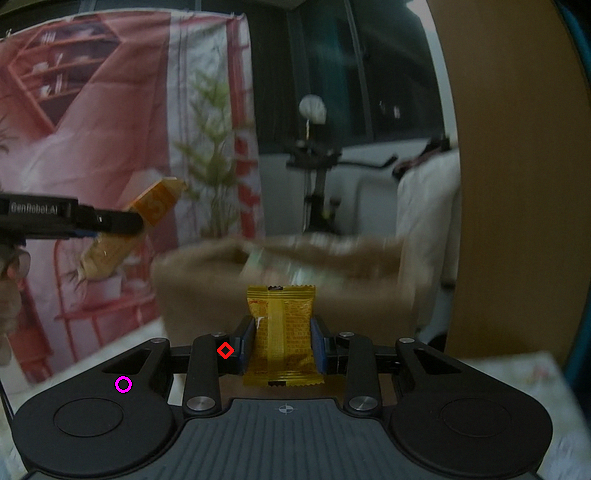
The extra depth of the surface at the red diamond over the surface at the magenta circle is 0.04 metres.
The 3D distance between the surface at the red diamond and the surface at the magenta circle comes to 0.04 metres.
